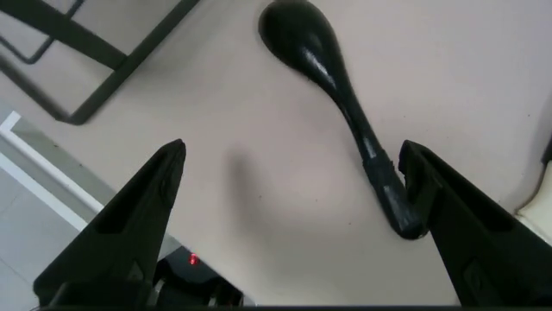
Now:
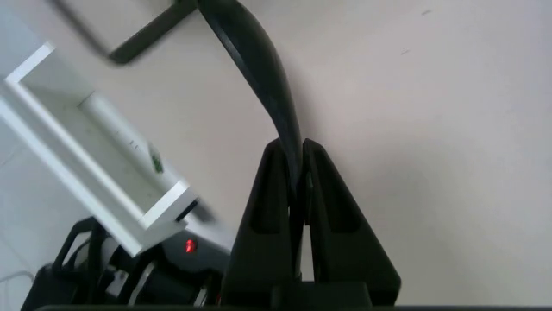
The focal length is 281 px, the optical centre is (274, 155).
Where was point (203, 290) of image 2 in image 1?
[213, 299]
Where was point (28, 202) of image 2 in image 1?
[36, 238]
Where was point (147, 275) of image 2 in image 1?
[157, 291]
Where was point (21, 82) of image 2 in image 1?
[9, 131]
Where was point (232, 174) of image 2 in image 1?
[181, 202]
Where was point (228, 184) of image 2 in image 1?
[179, 211]
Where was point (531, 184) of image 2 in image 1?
hidden
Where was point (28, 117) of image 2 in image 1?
[21, 163]
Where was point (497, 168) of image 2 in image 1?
hidden
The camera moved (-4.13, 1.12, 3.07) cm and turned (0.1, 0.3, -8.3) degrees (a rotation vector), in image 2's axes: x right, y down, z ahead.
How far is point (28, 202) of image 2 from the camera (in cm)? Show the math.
Match in image 1: (36, 238)
Lens distortion: small
Without the rotation = (36, 238) rotated by (-0.1, -0.3, 8.3) degrees = (24, 203)
Disparity in x = 24 - 28 = -4 px, too small to triangulate
Depth ~ 93.8 cm
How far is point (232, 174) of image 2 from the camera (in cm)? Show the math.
Match in image 1: (181, 202)
Lens distortion: small
Without the rotation = (181, 202) rotated by (-0.1, -0.3, 8.3) degrees = (173, 189)
Disparity in x = 173 - 232 = -59 px
Pixels from centre = 173 - 274 = -101 px
Depth = (focal length * move right - pixels from centre * move ahead) / disparity = (281 * (-4.13) - (-101) * 3.07) / (-59) = (-1160.53 - (-310.07)) / (-59) = -850.46 / (-59) = 14.4 cm
